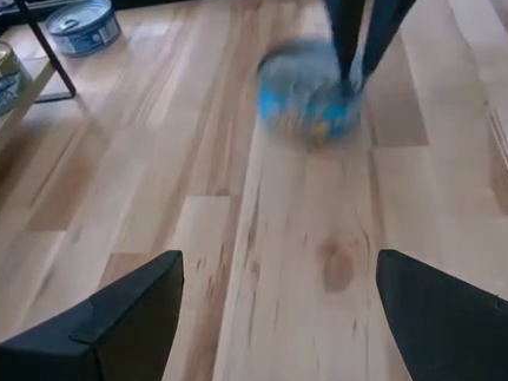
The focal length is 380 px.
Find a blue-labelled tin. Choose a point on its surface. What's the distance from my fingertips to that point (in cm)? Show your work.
Where the fingertips would meet: pixel (285, 270), depth ~ 11.0 cm
Blue-labelled tin: pixel (84, 26), depth ~ 45.0 cm
Forward = object depth - fingertip depth = 45.0 - 11.0 = 34.0 cm
Right of the fingertips ~ -20.7 cm
Down from the fingertips ~ -22.9 cm
Straight-line distance = sqrt(forward**2 + right**2 + down**2) = sqrt(34.0**2 + (-20.7)**2 + (-22.9)**2) = 45.9 cm
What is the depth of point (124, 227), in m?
0.278
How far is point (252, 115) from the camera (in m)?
0.333
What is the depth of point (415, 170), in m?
0.262
